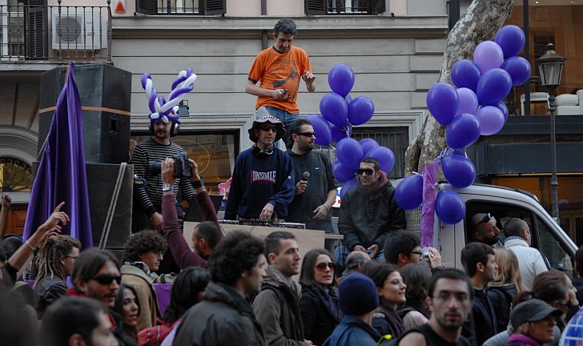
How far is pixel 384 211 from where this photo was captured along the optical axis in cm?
935

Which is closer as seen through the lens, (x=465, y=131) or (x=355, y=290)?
(x=355, y=290)

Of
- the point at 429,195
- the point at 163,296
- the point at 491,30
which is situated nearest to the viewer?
the point at 163,296

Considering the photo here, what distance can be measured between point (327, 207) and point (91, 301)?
5.59 meters

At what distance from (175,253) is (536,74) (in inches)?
576

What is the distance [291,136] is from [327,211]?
0.87 m

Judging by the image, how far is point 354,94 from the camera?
19.3m

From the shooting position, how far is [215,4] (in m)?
19.0

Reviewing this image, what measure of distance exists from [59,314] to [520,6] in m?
17.8

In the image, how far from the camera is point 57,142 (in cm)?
828

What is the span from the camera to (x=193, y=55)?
18.9 meters

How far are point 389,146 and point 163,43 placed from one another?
15.2 ft

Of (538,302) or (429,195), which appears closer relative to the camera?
(538,302)

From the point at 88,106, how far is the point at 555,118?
12.9 m

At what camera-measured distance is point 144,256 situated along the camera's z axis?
662 cm

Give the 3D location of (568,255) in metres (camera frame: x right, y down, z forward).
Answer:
(2.56, 0.76, 9.47)

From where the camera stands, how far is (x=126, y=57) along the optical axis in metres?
18.8

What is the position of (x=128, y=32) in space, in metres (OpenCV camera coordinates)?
(-2.98, -2.57, 18.75)

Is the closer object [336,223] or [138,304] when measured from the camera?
[138,304]

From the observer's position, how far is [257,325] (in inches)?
189

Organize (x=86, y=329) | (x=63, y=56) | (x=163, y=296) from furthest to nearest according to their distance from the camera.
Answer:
(x=63, y=56) → (x=163, y=296) → (x=86, y=329)

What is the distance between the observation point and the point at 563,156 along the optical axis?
19.5m

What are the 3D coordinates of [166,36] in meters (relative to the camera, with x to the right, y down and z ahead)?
(-2.31, -2.52, 18.89)
